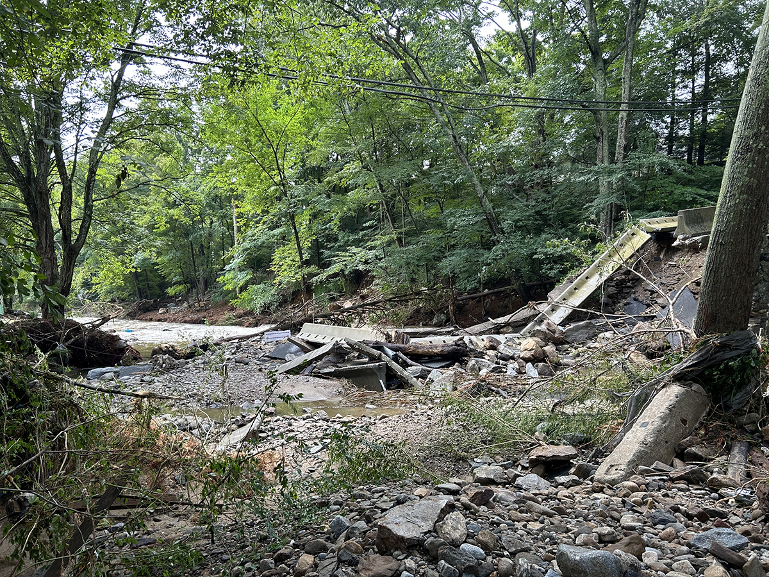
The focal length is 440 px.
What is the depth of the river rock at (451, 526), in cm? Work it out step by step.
Edge pixels: (444, 517), (463, 541)
True span ≈ 14.3 cm
Span in pixels = √((463 - 444)² + (541 - 517)²) = 31 px
Distance = focal length · true span / span in pixels = 440 · 14.3 / 31 = 203.0 cm
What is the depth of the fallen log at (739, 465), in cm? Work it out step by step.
Edge pixels: (740, 440), (736, 482)
True span ≈ 26.3 cm
Span in pixels = √((740 - 736)² + (482 - 440)²) = 42 px
Distance = focal length · true span / span in pixels = 440 · 26.3 / 42 = 275.5 cm
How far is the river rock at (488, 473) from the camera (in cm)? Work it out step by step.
Edge pixels: (472, 476), (508, 476)
True span ≈ 25.0 cm
Span in pixels = 508 - 472 = 36 px
Distance = focal length · true span / span in pixels = 440 · 25.0 / 36 = 305.6 cm
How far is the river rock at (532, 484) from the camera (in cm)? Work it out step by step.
Edge pixels: (516, 478), (549, 487)
True span ≈ 22.1 cm
Span in pixels = √((549 - 516)² + (487 - 478)²) = 34 px
Distance = focal length · true span / span in pixels = 440 · 22.1 / 34 = 286.0 cm
